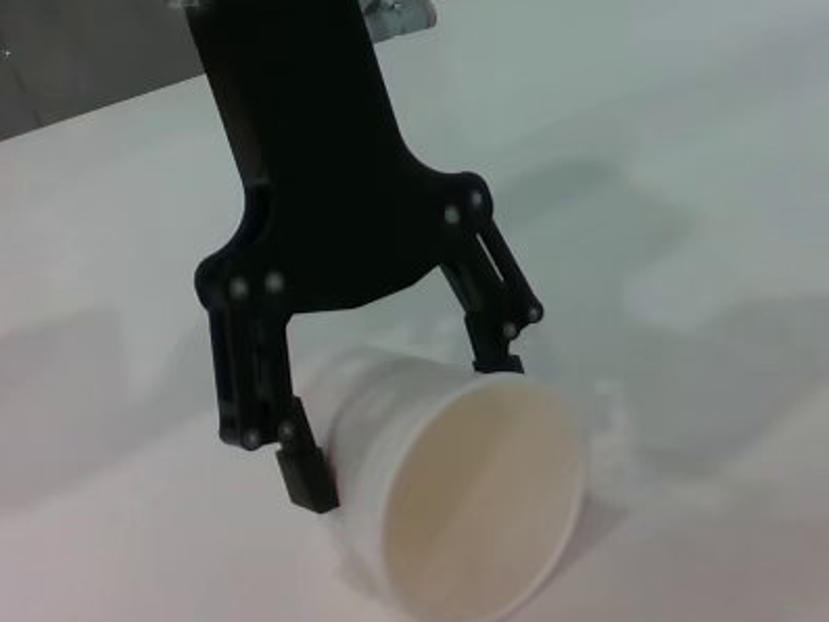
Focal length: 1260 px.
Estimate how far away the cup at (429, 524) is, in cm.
32.9
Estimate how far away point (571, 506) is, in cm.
36.5
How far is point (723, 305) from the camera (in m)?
0.47
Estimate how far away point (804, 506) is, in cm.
38.4
